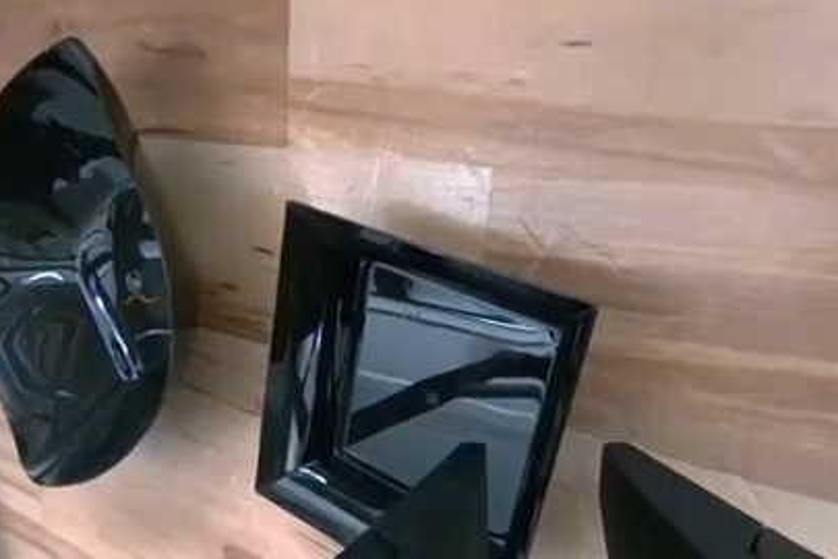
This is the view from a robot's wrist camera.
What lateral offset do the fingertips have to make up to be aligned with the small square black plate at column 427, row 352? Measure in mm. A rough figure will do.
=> left by 22
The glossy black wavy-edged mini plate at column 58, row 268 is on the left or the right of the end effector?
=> left
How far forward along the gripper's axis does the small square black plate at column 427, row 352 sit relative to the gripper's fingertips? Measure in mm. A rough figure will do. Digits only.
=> 19
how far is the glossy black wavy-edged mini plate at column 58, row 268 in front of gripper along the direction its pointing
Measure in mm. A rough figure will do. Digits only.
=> 56
